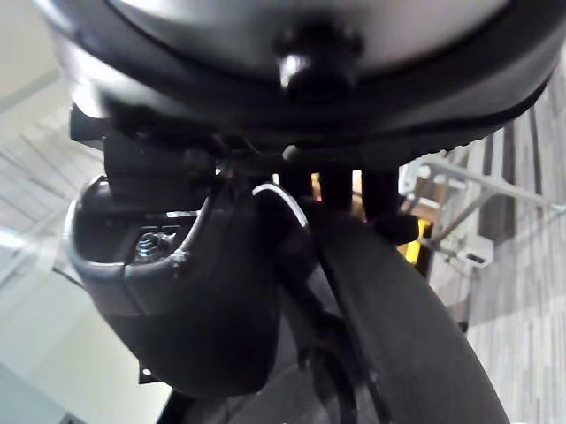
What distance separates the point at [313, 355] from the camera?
Approximately 71 millimetres.

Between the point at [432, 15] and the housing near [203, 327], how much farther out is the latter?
Approximately 23 millimetres.

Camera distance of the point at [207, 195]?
Approximately 72 millimetres.

